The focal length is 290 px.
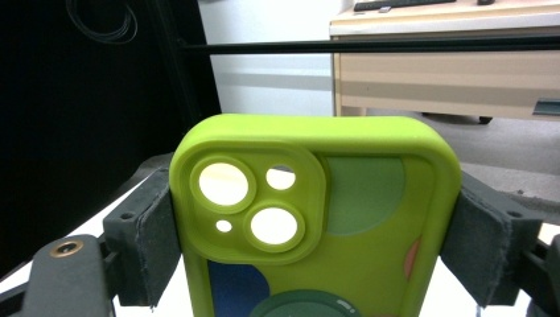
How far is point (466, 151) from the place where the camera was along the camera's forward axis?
61.25 inches

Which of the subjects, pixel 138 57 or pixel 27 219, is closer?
pixel 27 219

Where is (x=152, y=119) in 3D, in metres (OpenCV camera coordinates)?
(-0.685, -0.207, 1.548)

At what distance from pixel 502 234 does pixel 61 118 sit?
1.481m

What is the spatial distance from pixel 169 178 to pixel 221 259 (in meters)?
0.027

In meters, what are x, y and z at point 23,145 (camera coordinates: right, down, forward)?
(-0.969, -0.045, 1.078)

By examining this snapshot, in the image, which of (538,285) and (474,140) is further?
(474,140)

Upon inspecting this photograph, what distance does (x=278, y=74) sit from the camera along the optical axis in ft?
5.096

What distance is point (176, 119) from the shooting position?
1667 mm

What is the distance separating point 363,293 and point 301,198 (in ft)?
0.129

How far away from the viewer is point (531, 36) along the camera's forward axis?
760mm

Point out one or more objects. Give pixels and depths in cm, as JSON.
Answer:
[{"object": "case", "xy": [317, 218], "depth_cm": 7.7}]

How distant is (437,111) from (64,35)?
161.6 cm

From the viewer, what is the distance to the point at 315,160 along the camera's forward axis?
7.2 centimetres

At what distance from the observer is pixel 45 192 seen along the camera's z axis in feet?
3.855

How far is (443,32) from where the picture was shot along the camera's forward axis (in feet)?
3.516

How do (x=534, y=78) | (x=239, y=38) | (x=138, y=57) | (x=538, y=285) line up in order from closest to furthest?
(x=538, y=285) → (x=534, y=78) → (x=138, y=57) → (x=239, y=38)

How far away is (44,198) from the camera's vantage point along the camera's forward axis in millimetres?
1173
